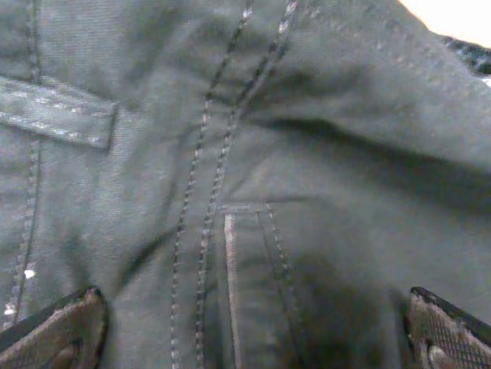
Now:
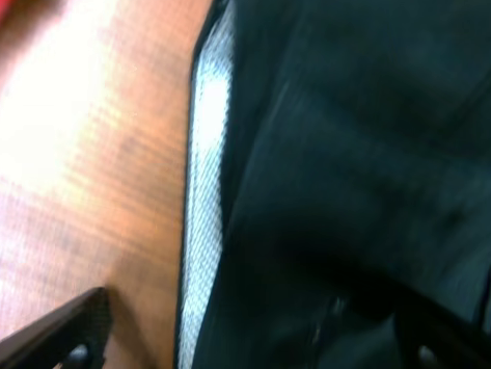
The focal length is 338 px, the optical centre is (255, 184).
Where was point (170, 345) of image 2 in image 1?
out of view
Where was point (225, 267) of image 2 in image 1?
out of view
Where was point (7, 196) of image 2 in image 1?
out of view
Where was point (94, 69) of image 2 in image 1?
out of view
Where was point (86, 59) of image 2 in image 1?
out of view
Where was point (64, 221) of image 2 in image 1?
out of view
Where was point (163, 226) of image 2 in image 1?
out of view
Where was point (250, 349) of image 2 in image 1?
out of view
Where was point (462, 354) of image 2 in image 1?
on the gripper
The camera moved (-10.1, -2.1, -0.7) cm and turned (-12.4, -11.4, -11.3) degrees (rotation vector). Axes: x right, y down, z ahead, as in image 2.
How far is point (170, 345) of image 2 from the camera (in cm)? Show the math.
Match in image 1: out of view, so can't triangulate
Estimated depth ≈ 10.6 cm
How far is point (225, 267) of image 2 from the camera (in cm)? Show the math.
Match in image 1: out of view, so can't triangulate
Estimated depth ≈ 10.8 cm
